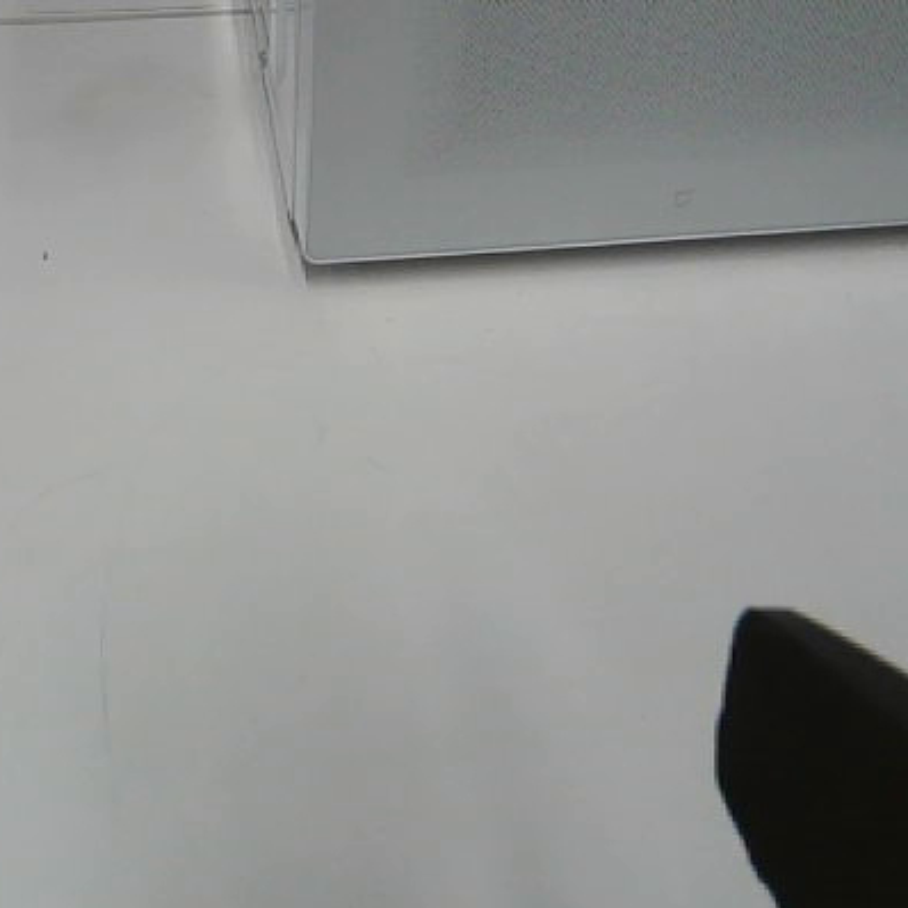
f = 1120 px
The fingertips would draw even with the microwave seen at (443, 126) after a forward move of 15.6 inches.
Measured left/right from the fingertips, the microwave sits 2.8 inches right.
